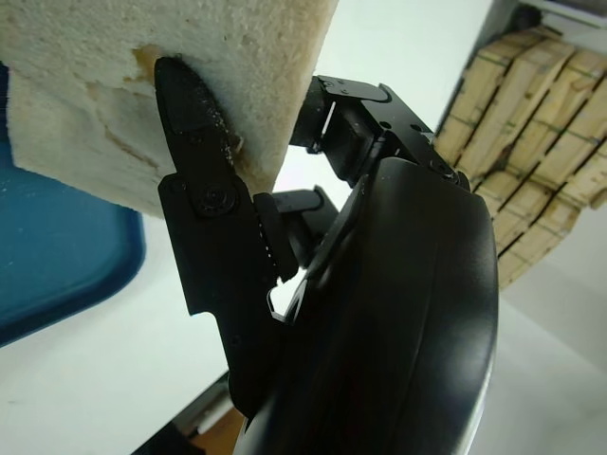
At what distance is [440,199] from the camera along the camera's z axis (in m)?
0.071

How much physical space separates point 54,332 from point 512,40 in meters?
3.395

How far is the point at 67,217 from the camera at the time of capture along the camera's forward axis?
15.2cm

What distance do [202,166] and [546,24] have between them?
3.685 m

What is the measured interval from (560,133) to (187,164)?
3.341 m

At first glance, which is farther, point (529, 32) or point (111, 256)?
point (529, 32)

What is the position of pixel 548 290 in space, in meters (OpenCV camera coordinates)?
(3.031, 0.807, 3.328)

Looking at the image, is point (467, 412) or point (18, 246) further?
point (18, 246)

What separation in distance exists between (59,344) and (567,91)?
3.347 m

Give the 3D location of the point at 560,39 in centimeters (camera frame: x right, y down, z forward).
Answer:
(229.9, -158.1, 235.2)

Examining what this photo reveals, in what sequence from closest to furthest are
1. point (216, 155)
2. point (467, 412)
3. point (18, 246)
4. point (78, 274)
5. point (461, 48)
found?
point (467, 412), point (216, 155), point (18, 246), point (78, 274), point (461, 48)

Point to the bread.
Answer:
(114, 85)

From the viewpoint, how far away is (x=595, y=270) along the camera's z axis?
9.674ft

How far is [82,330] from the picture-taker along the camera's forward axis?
204 millimetres

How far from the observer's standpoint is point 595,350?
3.114 m

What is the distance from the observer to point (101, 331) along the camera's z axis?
0.218 metres

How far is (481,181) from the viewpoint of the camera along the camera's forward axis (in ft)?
8.946

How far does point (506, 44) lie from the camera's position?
2.333 metres
